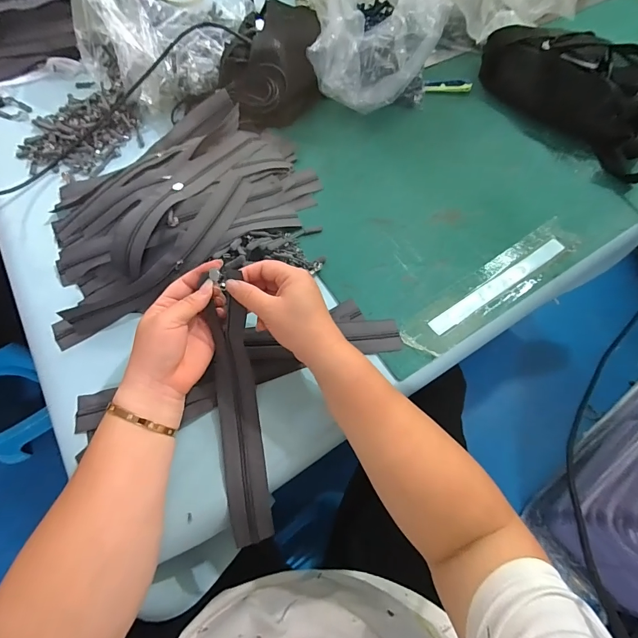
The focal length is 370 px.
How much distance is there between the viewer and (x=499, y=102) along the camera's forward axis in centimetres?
57.9

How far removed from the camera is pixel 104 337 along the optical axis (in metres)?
0.423

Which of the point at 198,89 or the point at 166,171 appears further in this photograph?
the point at 198,89

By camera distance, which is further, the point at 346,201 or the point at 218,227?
the point at 346,201

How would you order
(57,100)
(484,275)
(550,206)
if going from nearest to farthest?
(484,275) → (550,206) → (57,100)

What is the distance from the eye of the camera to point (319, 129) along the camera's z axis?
577 mm

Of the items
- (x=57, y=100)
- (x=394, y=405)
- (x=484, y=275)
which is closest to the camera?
(x=394, y=405)

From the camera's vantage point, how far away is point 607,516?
77.6 centimetres

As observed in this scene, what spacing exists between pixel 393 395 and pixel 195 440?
203mm

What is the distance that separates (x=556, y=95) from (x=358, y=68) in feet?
0.975

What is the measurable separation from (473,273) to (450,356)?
0.110 metres

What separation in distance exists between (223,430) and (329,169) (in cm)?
39.4

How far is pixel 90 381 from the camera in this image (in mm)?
401

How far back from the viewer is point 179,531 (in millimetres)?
339

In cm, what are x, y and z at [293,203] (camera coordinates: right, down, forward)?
(-3.4, -16.0, 49.7)

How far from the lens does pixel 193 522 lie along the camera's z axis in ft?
1.142

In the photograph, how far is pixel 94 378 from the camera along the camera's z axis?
403mm

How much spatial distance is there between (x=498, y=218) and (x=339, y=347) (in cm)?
32.0

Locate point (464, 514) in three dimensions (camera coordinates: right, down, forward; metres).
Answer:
(0.119, 0.157, 0.302)

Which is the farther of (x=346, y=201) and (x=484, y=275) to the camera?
(x=346, y=201)

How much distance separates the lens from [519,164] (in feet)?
1.719

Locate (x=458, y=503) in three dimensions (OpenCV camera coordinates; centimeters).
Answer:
(11.4, 14.9, 30.3)

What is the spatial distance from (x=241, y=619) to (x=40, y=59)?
0.891 metres
